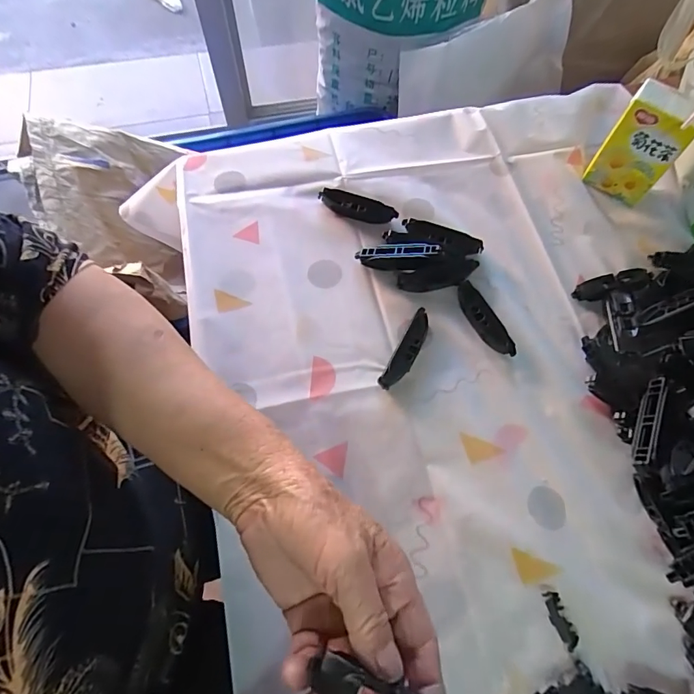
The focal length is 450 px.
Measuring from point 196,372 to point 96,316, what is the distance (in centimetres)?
7.1

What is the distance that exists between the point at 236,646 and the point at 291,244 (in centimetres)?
32.3

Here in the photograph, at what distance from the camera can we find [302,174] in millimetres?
467

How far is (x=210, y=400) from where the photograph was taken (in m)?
0.29

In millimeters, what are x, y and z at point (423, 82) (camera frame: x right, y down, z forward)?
(153, -530, 854)

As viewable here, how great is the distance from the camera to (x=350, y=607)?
0.23 metres

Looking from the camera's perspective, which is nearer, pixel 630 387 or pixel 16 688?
pixel 16 688

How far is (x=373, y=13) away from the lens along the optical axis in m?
0.78

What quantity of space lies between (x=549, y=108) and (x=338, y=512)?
1.699ft

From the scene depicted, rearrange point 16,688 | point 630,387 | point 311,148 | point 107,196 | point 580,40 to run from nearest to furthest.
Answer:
point 16,688 → point 630,387 → point 311,148 → point 107,196 → point 580,40

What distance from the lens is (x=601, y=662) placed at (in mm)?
315

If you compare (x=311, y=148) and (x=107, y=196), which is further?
(x=107, y=196)

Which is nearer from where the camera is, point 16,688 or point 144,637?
point 16,688

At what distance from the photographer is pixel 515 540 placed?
1.112 feet

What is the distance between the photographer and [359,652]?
23.3 centimetres

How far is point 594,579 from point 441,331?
218mm

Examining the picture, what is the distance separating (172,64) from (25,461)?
1.43 metres

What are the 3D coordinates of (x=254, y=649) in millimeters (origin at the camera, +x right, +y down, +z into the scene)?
(-60, 197, 320)

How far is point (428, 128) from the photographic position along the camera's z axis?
49.7cm

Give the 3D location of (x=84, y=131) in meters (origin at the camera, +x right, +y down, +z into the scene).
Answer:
(-0.419, -0.346, 0.720)

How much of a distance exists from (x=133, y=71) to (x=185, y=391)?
1452mm

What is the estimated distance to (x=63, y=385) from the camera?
0.31 meters

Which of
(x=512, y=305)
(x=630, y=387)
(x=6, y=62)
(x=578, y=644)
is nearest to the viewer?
(x=578, y=644)
